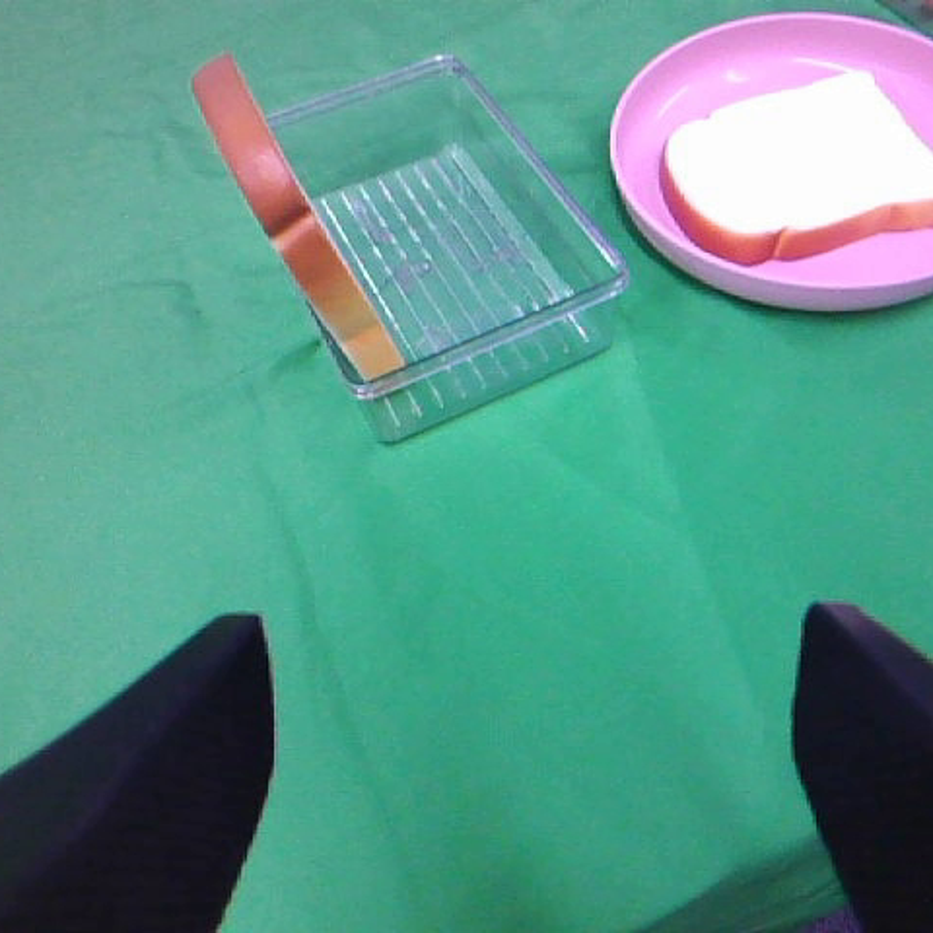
Q: Say how the jaws should travel, in their own frame, to arrive at the bread slice @ 797,173. (Unit: inches) Roughly is fine.
A: 6 inches right, 1 inch up and 15 inches forward in the gripper frame.
